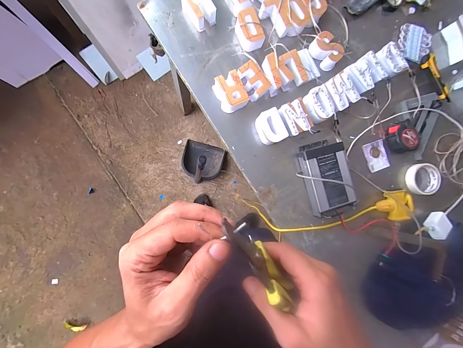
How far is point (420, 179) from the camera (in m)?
0.640
